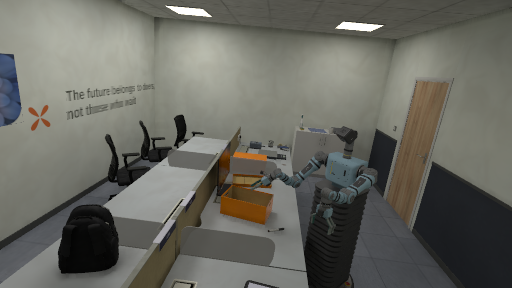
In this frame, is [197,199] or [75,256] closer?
[75,256]

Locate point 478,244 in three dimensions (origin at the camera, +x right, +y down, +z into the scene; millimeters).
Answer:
(2091, 945, 2477)

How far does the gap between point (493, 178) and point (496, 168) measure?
0.096 metres

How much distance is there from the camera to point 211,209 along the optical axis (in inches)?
87.61

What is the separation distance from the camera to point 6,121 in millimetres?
2484

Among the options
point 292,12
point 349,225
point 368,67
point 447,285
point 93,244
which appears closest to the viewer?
point 93,244

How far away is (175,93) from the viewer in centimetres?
540.9

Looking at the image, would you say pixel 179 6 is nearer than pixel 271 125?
Yes

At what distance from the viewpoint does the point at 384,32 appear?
429.1 cm

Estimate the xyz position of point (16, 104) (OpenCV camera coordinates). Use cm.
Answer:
(-232.7, -38.4, 256.1)

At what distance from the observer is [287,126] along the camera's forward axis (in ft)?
17.700

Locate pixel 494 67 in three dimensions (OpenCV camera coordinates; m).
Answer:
(2.300, -0.738, 2.541)

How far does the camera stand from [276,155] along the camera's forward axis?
12.039 ft

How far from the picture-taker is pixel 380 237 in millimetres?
3399

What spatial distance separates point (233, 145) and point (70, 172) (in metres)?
2.111

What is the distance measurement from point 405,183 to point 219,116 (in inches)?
139.70

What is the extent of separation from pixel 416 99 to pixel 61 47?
469.6 centimetres

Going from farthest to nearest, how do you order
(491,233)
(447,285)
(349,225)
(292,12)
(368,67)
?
(368,67) > (292,12) > (447,285) > (491,233) > (349,225)

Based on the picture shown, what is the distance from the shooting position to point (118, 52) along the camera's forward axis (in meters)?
4.072

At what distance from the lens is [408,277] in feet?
8.998

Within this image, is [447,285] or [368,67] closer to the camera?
[447,285]

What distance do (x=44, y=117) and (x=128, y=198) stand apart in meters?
1.572

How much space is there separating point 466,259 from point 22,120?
15.176 ft
